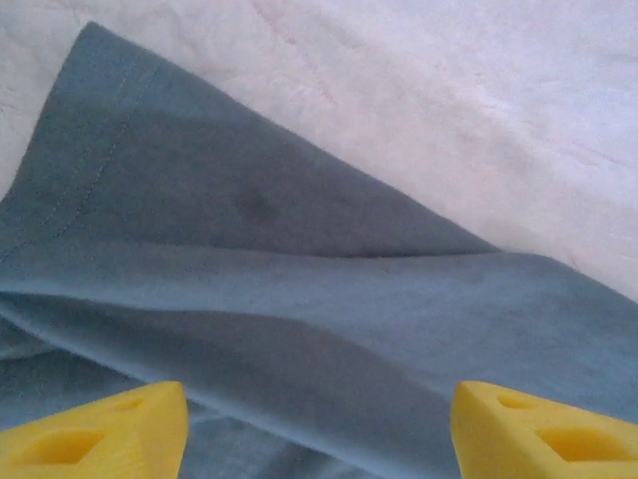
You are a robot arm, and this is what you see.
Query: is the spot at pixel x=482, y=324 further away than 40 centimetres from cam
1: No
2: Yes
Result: 1
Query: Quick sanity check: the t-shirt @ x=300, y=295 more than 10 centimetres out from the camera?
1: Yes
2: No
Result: 1
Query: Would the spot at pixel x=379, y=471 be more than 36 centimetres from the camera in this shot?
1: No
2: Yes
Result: 1
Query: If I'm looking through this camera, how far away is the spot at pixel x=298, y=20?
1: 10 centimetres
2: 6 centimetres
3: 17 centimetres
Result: 3
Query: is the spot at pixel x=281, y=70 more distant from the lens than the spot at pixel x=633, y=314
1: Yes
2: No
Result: 2
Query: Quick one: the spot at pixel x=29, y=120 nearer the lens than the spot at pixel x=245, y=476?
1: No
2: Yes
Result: 2
